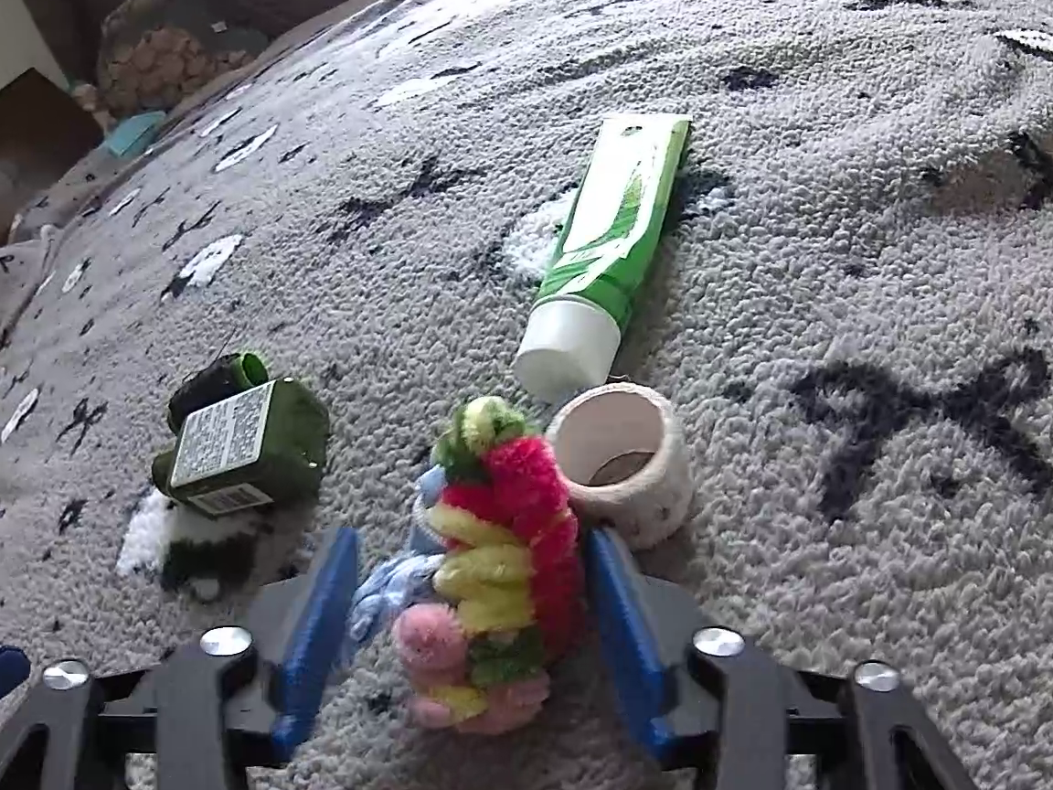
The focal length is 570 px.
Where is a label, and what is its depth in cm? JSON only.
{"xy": [241, 496], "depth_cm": 18.8}
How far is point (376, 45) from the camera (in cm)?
59.9
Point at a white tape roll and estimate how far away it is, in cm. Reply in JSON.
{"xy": [617, 442], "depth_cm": 13.6}
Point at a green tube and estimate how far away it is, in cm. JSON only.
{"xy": [612, 227], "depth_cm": 18.6}
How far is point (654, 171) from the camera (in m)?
0.20
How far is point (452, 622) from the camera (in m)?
0.11
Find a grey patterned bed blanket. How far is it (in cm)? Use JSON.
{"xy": [917, 322], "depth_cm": 12.3}
